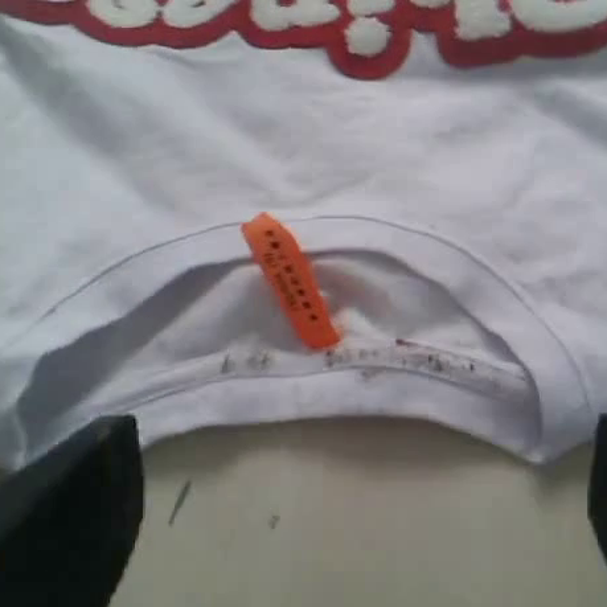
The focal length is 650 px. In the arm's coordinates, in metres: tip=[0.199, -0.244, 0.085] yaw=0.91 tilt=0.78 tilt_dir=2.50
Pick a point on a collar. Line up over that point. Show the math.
Collar: at (339, 364)
Where the gripper would land: (372, 513)
Error right in the picture ≈ -0.011 m
Error up in the picture ≈ 0.050 m
Picture right, in the arm's axes = (cos(yaw), sin(yaw)) = (cos(0.91), sin(0.91)) = (0.614, 0.790)
Picture up, in the arm's axes = (-sin(yaw), cos(yaw)) = (-0.790, 0.614)
Move = error right × picture right + error up × picture up = -0.011 × (0.614, 0.790) + 0.050 × (-0.790, 0.614) = (-0.046, 0.022) m
Target = tip + move = (0.199, -0.244) + (-0.046, 0.022) = (0.153, -0.222) m
Length of the move = √((-0.046)² + 0.022²) = 0.051 m
Lined up before the move (within 0.02 m)? 0.051 ≥ 0.02, so no
